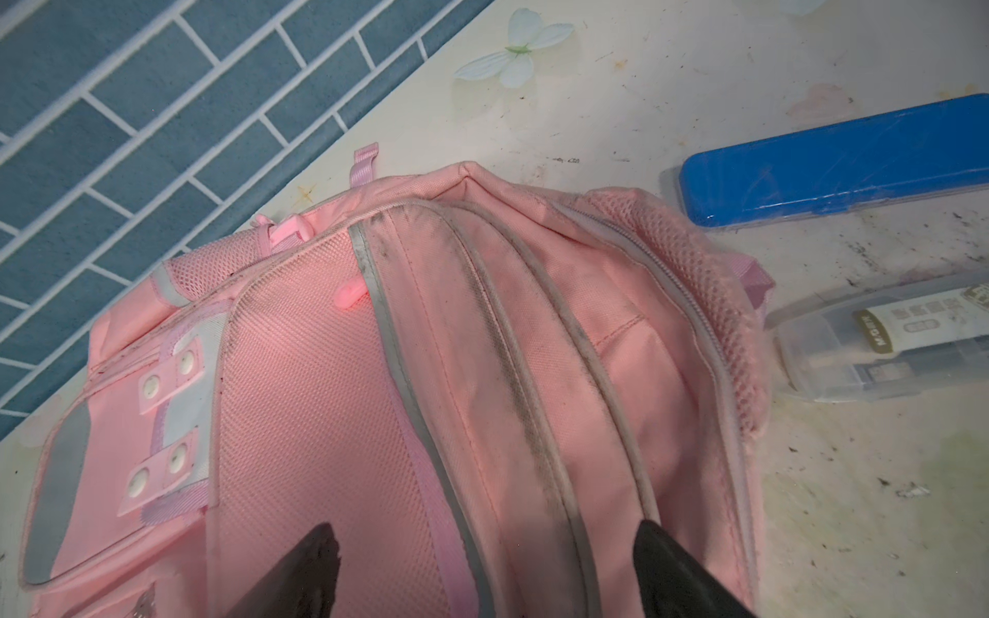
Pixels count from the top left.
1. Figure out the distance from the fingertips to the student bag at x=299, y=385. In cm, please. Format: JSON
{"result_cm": 12.3}
